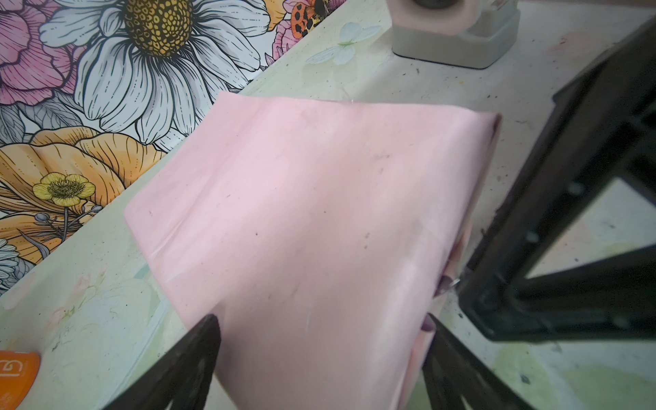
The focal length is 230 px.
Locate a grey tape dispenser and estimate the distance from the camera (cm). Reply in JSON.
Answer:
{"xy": [458, 38], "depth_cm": 21.8}

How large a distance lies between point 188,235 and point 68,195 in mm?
397

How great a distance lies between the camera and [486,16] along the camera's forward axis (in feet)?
0.65

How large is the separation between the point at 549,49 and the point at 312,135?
0.24 m

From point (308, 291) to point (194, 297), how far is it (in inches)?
2.41

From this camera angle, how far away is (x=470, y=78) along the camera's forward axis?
22.1cm

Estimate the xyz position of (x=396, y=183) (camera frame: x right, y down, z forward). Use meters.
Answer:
(0.031, -0.005, 0.095)

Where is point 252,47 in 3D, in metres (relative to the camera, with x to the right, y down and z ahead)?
(-0.123, -0.255, 0.419)

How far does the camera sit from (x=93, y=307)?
0.25 metres

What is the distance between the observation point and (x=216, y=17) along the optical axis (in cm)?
36.9

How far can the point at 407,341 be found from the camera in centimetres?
7.3

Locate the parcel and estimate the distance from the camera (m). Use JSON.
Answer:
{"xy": [319, 213], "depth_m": 0.107}

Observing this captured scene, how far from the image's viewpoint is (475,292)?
0.07 meters

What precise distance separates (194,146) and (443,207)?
0.698 ft

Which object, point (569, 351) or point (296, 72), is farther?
point (296, 72)

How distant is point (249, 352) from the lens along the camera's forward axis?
0.285 ft

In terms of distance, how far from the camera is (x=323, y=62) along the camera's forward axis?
1.135ft

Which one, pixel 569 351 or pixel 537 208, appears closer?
pixel 537 208
